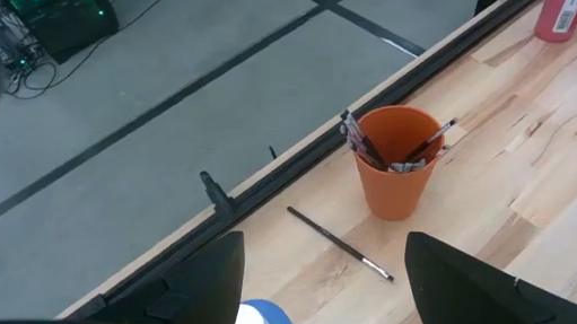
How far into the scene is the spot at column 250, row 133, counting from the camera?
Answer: 1729 mm.
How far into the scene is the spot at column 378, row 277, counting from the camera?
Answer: 361 mm.
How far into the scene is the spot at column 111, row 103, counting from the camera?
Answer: 2075 mm.
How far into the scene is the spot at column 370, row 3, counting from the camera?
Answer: 2193 mm.
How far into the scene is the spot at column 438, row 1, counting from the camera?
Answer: 2084 mm.
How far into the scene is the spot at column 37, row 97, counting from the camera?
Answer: 2245 mm.
